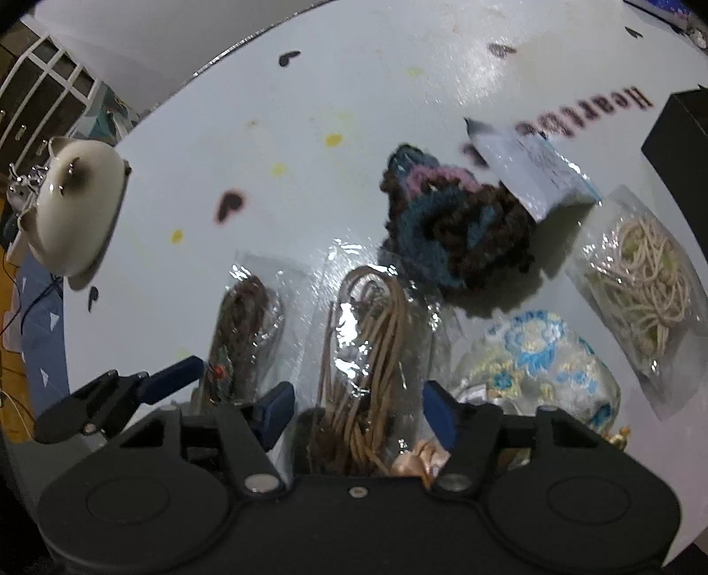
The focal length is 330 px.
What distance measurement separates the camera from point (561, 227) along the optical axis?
0.576 ft

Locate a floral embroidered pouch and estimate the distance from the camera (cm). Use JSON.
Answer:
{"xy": [540, 372], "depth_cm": 13.2}

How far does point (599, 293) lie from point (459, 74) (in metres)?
0.207

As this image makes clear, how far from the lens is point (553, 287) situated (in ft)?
0.560

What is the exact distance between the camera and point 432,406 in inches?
4.48

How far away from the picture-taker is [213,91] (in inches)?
11.94

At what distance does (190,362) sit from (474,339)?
17.6 centimetres

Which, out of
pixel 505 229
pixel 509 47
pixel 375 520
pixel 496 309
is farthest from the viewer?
pixel 509 47

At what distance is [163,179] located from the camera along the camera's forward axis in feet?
0.940

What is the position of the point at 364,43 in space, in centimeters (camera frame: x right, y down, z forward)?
(0.3, -26.9, 25.6)

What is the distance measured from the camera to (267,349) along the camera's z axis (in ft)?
0.687

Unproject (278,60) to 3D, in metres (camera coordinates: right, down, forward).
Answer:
(-0.094, -0.277, 0.284)

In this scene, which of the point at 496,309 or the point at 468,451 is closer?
the point at 468,451

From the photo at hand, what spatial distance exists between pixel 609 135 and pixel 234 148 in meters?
0.323

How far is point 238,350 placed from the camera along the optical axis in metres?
0.205

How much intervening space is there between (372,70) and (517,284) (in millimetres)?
227

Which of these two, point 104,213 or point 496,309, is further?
point 104,213

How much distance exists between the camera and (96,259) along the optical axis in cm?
29.9
